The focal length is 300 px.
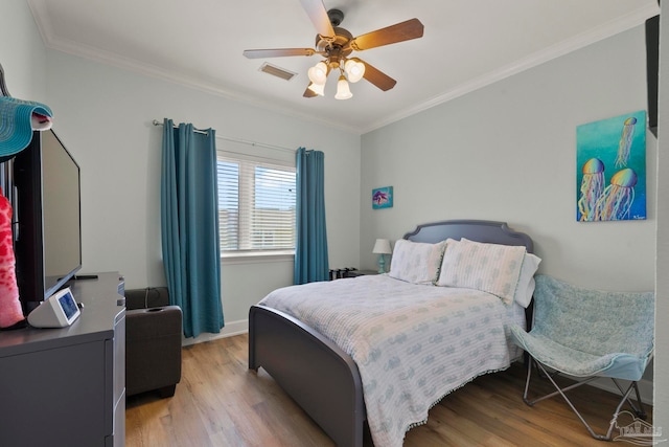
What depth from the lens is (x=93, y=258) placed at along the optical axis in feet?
8.70

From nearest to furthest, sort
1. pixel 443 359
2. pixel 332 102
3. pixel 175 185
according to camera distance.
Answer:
1. pixel 443 359
2. pixel 175 185
3. pixel 332 102

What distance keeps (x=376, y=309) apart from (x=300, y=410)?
85 cm

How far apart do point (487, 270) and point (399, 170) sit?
5.99ft

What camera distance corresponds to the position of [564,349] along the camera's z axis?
2.14m

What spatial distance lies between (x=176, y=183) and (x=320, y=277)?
2006 mm

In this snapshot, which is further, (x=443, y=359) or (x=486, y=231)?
(x=486, y=231)

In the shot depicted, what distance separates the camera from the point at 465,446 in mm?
1669

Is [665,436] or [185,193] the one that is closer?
[665,436]

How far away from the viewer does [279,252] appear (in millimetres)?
3795

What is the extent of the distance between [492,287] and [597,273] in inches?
29.7

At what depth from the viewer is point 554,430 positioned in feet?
5.89

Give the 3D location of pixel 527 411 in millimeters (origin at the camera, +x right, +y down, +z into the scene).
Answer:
(1267, 1236, 1985)

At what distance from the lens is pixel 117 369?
1.05 metres

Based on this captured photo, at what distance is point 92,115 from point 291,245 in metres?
2.35

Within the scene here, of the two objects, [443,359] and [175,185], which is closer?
[443,359]

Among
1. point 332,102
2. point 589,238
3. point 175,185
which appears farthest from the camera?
point 332,102

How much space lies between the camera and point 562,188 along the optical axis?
2.50 metres

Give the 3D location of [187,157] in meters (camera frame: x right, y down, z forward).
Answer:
(-1.45, -0.65, 2.99)

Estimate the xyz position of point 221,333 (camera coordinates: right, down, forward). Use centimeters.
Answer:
(-124, 120, 330)

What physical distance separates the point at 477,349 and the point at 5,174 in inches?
103

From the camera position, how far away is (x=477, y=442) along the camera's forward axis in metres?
1.71

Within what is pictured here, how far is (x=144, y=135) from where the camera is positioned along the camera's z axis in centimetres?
289
